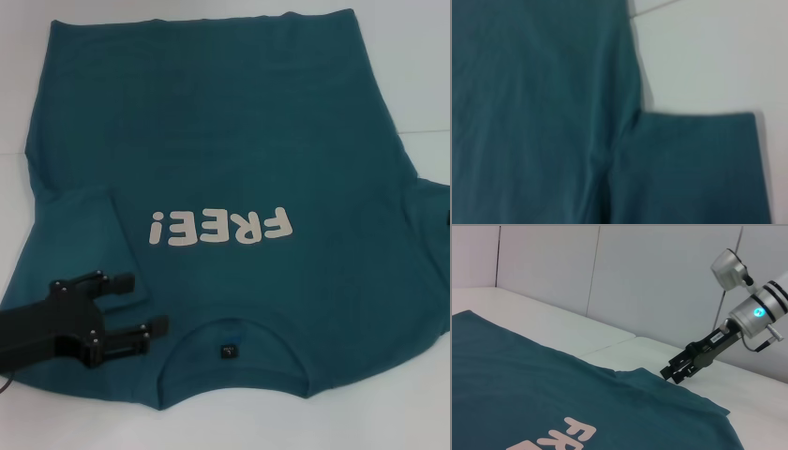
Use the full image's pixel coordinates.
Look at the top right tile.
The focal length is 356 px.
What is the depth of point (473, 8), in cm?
41.5
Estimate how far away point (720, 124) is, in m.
0.235
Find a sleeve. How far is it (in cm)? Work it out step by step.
Pixel: (691, 171)
Opposite edges: (613, 168), (765, 168)
Size in the image = 765 − 613 = 152 px
Actual size ≈ 9.9 cm
Depth = focal length × actual size ÷ size in the image = 356 × 9.9 ÷ 152 = 23.2 cm
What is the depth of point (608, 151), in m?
0.256
